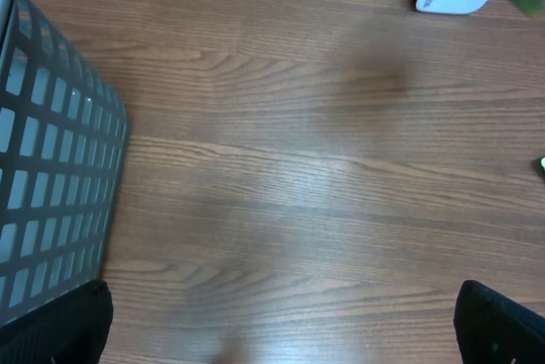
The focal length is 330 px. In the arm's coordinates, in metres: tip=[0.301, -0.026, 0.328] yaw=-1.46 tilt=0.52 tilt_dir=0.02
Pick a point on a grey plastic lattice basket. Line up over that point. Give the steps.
Grey plastic lattice basket: pixel (41, 129)
Spot straight below the gripper: (262, 224)
Error right in the picture ≈ -0.160 m
Error up in the picture ≈ 0.077 m
Picture right, in the arm's axes = (cos(yaw), sin(yaw)) = (cos(-1.46), sin(-1.46)) = (0.111, -0.994)
Picture up, in the arm's axes = (-sin(yaw), cos(yaw)) = (0.994, 0.111)
Move = error right · picture right + error up · picture up = -0.160 · (0.111, -0.994) + 0.077 · (0.994, 0.111) = (0.059, 0.168) m
New position = tip + move = (0.301, -0.026) + (0.059, 0.168) = (0.360, 0.142) m
Length of the move = √(0.059² + 0.168²) = 0.178 m
Lined up already (within 0.02 m)? 0.178 ≥ 0.02, so no
